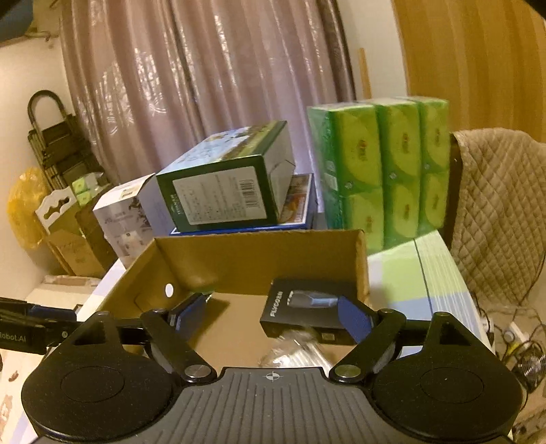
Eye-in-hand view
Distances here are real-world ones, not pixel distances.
Work out how far pixel <109, 105> is from pixel <462, 203>.

Roughly 1.929m in a straight line.

At what distance from the camera does pixel <109, 105> appear?

Close to 1.307m.

Which of pixel <462, 203> and pixel <268, 172> is at the front, depth-wise?

Pixel <268, 172> is nearer the lens.

Say the depth of pixel <452, 303>.

Maybe 0.315m.

